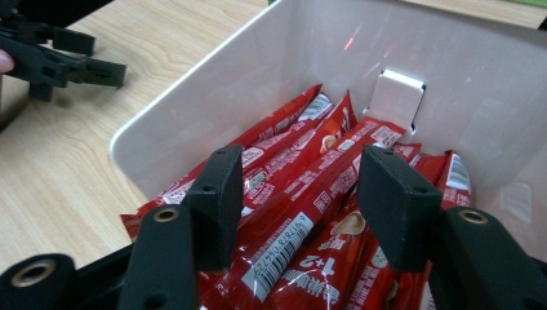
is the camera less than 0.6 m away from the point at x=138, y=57 yes
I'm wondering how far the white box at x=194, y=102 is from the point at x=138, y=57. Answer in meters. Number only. 0.254
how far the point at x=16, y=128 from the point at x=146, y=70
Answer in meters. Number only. 0.140
